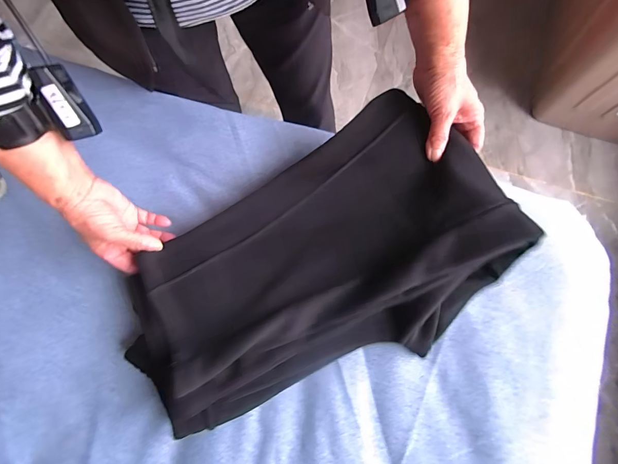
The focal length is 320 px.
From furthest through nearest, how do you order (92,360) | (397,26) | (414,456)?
(397,26)
(92,360)
(414,456)

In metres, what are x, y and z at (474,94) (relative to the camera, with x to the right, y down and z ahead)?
(0.193, -0.161, 0.368)

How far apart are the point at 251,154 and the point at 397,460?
0.451 m

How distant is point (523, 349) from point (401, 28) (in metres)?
1.247

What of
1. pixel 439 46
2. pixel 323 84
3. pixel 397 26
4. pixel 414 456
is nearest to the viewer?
pixel 439 46

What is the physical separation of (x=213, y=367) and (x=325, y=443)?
16.9 centimetres

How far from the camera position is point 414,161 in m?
0.397

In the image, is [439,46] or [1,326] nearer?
[439,46]

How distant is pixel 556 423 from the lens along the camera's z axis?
369 millimetres

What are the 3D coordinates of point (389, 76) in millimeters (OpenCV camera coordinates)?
(300, -581, 1171)

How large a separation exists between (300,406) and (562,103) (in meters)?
1.221

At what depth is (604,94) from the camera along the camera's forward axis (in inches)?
37.21

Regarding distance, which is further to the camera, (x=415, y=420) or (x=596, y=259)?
(x=596, y=259)

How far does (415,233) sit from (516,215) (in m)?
0.108

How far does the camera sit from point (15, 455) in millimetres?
400

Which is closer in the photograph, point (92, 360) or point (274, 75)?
point (92, 360)

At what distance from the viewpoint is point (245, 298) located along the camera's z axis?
1.233 feet

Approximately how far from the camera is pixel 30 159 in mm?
317

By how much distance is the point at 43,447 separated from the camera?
40.1 centimetres

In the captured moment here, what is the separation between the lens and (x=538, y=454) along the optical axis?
14.13 inches

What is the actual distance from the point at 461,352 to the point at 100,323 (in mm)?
489

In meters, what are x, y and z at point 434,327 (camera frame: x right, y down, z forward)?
(0.153, 0.117, 0.385)

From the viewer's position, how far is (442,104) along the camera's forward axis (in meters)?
0.356
